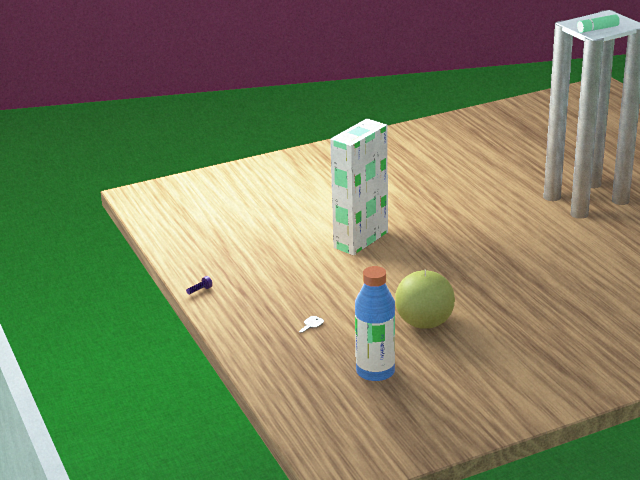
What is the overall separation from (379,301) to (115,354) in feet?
5.14

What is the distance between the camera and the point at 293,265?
6.303 ft

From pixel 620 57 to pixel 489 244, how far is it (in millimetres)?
2869

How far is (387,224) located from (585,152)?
13.11 inches

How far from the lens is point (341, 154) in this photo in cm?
186.6

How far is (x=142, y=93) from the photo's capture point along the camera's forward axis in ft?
14.48

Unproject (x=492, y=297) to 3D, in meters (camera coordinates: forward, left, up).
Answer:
(1.825, -0.254, -0.085)

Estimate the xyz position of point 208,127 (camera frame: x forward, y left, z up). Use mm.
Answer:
(4183, 376, 380)

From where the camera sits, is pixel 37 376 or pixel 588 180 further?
pixel 37 376

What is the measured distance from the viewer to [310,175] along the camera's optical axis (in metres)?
2.19

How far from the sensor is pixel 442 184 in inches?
84.29

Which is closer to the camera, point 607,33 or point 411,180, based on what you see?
point 607,33

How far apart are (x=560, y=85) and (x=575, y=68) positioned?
2.65 metres

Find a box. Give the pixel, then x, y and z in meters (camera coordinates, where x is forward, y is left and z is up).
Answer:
(359, 185), at (1.895, -0.060, 0.083)

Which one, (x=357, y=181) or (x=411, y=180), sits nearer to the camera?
(x=357, y=181)

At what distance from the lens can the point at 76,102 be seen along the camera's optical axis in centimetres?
439.3

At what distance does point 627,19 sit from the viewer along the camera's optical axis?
1941 millimetres

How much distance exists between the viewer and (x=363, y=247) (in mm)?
1956
